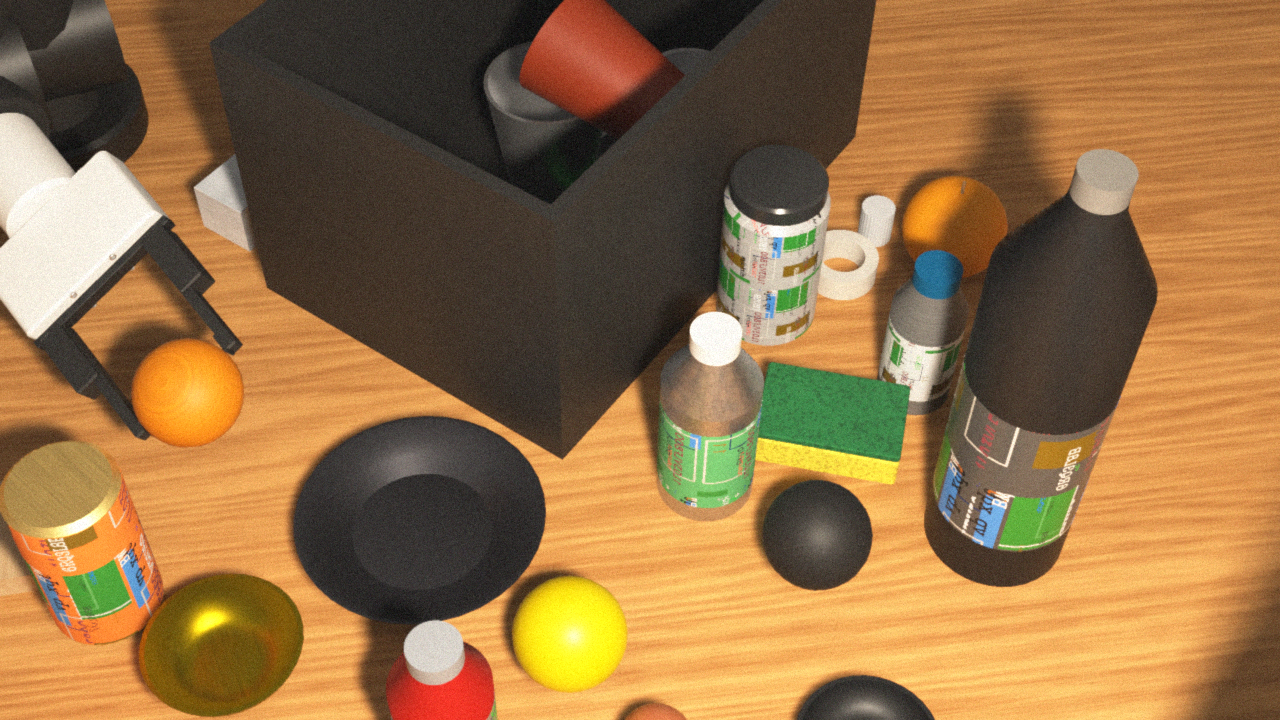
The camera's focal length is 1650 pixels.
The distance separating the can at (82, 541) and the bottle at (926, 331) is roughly 52 centimetres.
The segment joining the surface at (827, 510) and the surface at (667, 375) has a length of 12 centimetres.
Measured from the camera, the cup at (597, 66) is 109 centimetres away.
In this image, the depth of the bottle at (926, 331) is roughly 104 centimetres.
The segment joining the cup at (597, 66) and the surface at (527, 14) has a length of 21 centimetres.
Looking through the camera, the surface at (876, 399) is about 107 centimetres away.
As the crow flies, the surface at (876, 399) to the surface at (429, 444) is 29 centimetres.
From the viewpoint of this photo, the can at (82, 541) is 90 centimetres away.
